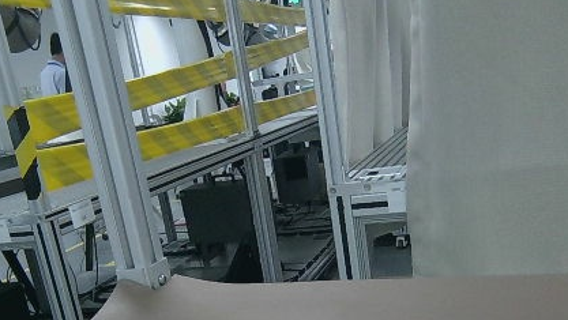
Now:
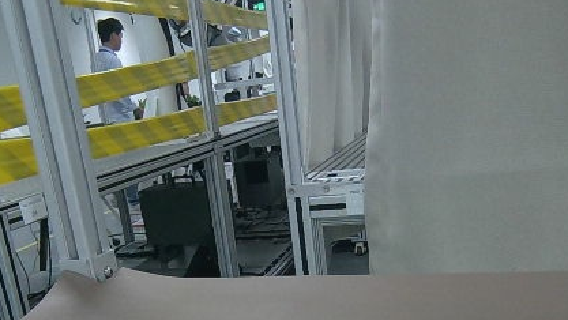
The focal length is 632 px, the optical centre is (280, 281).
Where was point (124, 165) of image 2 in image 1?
[166, 167]
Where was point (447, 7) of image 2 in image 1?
[487, 2]
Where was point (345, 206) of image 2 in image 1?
[387, 204]
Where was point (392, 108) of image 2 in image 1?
[433, 105]
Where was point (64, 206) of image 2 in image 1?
[120, 217]
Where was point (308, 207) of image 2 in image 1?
[350, 206]
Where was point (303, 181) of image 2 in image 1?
[344, 180]
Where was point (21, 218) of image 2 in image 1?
[70, 223]
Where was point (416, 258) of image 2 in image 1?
[459, 254]
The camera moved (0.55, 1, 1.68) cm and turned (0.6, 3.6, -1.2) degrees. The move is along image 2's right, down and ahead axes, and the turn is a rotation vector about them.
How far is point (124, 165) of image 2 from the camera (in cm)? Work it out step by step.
Match in image 1: (166, 167)
Lens distortion: small
Without the rotation = (166, 167) rotated by (-0.6, -3.6, 1.2) degrees = (127, 170)
Shift in y = 170 - 165 = 5 px, too small to triangulate
Depth by eye ≈ 173.0 cm
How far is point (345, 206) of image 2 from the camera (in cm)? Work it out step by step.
Match in image 1: (387, 204)
Lens distortion: small
Without the rotation = (387, 204) rotated by (-0.6, -3.6, 1.2) degrees = (348, 213)
Shift in y = 213 - 206 = 7 px, too small to triangulate
Depth by eye ≈ 106.9 cm
